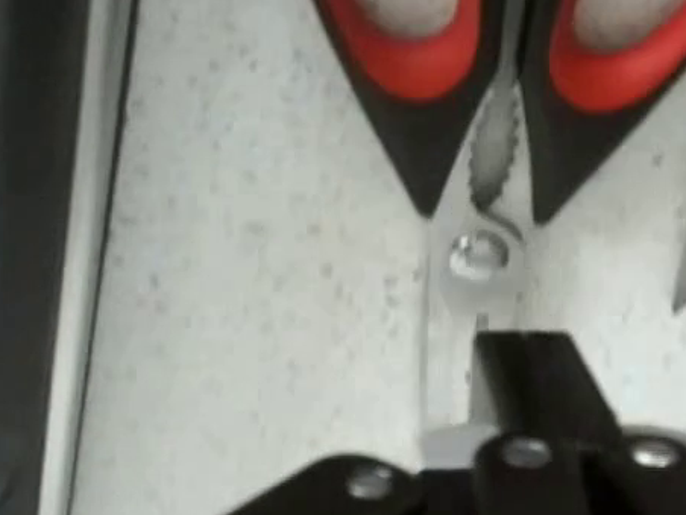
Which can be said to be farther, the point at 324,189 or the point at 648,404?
the point at 648,404

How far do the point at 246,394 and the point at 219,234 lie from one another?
0.178 feet

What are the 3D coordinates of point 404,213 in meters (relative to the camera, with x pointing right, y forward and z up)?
(0.014, 0.267, 0.010)

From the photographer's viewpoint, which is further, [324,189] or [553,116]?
[324,189]

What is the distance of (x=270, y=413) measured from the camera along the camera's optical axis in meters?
0.310

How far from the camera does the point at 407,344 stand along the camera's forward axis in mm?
292

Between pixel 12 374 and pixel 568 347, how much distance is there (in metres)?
0.136

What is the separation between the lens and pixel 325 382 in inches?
11.87

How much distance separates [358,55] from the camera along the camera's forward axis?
23.0 cm

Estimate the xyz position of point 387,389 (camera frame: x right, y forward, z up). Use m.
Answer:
(0.012, 0.302, -0.036)

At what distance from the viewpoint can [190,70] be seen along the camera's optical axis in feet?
0.805

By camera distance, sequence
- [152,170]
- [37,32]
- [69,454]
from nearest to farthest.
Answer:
[37,32] → [152,170] → [69,454]

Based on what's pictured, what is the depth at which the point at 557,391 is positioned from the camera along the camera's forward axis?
0.144 meters

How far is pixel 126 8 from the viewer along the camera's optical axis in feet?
0.753

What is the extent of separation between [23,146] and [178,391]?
114 millimetres

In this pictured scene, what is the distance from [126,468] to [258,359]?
6.2cm

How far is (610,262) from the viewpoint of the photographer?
274 millimetres
